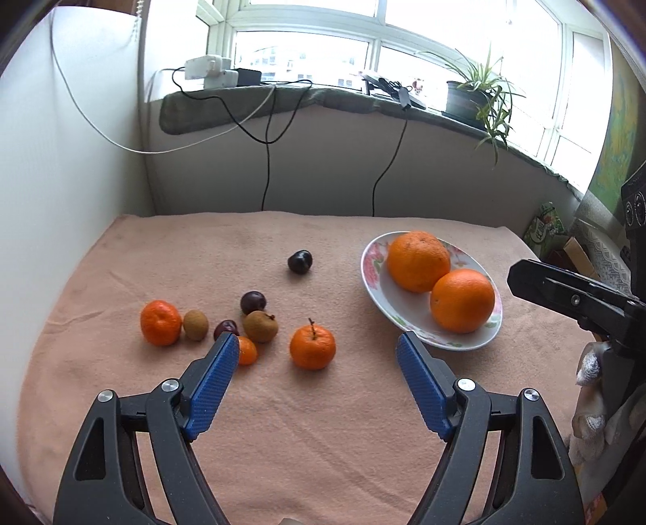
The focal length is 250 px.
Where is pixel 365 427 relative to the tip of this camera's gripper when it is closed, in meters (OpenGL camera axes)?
(0.036, -0.086, -0.028)

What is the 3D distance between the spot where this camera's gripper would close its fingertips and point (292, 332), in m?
0.10

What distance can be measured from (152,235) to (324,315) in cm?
27.4

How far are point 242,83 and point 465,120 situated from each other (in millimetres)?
538

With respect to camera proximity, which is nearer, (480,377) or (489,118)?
(480,377)

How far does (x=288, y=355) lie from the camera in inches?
8.04

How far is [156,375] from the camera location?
0.17 meters

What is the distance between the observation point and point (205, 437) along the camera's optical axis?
13.7 cm

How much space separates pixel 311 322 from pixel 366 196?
382 mm

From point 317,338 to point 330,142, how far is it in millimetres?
390

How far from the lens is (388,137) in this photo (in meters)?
0.44

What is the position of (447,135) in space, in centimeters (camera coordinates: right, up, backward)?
(29.6, 30.3, -45.2)

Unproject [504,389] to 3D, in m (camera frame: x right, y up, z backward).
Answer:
(0.190, -0.124, -0.178)

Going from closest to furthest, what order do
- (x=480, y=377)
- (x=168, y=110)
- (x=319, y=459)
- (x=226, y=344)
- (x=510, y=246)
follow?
(x=226, y=344), (x=319, y=459), (x=480, y=377), (x=168, y=110), (x=510, y=246)

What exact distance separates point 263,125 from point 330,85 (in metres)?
0.90

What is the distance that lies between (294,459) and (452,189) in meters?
0.64

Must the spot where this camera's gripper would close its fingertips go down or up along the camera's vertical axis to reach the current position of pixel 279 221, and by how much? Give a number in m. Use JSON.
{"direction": "up", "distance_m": 0.102}

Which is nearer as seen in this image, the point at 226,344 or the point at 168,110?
the point at 226,344

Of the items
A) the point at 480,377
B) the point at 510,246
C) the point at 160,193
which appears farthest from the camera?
the point at 160,193

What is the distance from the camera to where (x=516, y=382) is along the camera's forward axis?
18.1cm

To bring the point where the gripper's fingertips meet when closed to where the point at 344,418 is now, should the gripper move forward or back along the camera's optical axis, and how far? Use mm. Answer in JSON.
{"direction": "forward", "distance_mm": 33}

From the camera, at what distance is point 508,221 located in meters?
0.65

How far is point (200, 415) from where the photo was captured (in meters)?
0.07

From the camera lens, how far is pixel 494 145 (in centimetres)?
36.4

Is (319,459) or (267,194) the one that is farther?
(267,194)

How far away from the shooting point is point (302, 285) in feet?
0.88

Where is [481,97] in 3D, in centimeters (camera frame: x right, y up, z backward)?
(37.3, 38.8, -37.1)
